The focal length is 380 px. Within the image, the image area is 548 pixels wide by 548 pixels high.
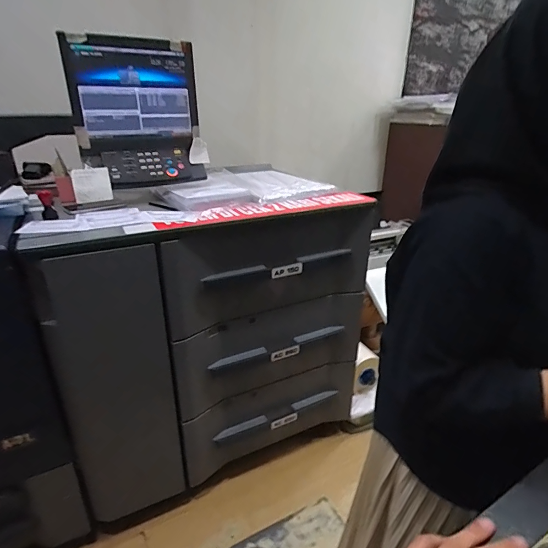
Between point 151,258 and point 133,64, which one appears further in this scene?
point 133,64

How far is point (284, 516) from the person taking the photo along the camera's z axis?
4.444ft

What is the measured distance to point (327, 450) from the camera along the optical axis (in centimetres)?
155.5

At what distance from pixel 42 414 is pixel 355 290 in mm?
1038

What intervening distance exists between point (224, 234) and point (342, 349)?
27.85 inches

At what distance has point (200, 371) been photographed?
3.944ft

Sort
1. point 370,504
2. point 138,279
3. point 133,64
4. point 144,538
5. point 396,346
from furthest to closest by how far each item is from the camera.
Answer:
point 144,538 > point 133,64 > point 138,279 > point 370,504 > point 396,346

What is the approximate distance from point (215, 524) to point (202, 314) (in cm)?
76.5

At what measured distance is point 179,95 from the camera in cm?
119.8

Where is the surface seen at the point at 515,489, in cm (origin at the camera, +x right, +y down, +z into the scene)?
(26.7, 23.9, 42.1)

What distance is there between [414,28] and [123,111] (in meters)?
2.12

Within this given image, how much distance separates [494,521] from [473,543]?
0.116 ft

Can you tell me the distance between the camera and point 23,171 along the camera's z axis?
1.27 m

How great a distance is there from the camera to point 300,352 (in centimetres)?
134.5

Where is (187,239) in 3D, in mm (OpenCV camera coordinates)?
(-225, -89, 989)

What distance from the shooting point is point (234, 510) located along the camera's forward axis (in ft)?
4.41

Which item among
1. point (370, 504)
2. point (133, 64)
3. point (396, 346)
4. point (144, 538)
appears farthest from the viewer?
point (144, 538)

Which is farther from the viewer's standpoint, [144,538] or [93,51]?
[144,538]

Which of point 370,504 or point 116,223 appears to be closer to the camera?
point 370,504

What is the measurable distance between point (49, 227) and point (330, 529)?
51.33 inches

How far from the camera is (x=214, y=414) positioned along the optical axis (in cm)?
129.3

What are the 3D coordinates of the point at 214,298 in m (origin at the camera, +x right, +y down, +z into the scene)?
(-0.173, 0.072, 1.113)

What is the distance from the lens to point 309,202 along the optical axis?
1.21 meters
